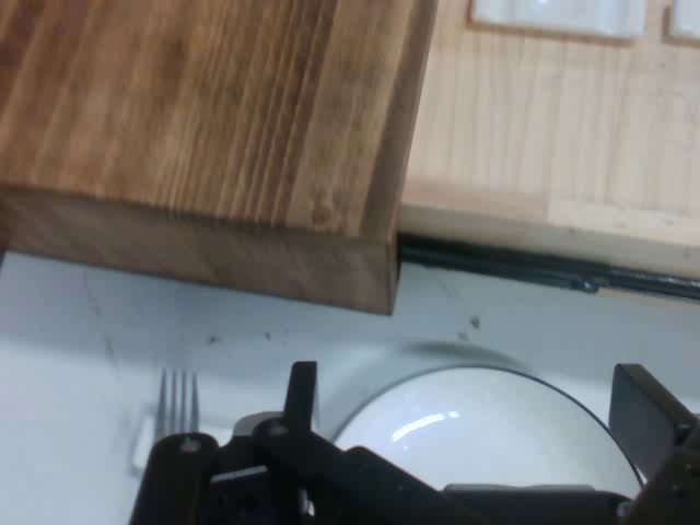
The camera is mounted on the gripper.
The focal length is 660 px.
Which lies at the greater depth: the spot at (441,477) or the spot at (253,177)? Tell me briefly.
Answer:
The spot at (441,477), by depth.
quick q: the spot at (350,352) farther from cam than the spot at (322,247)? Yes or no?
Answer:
yes
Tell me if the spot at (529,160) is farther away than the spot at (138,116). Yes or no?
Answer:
yes
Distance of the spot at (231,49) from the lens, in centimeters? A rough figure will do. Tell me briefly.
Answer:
Depth: 33 cm.
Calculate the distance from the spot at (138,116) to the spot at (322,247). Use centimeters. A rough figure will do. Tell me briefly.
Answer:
Around 11 cm, point to point.
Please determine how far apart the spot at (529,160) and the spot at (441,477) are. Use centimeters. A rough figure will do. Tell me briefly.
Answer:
20 cm
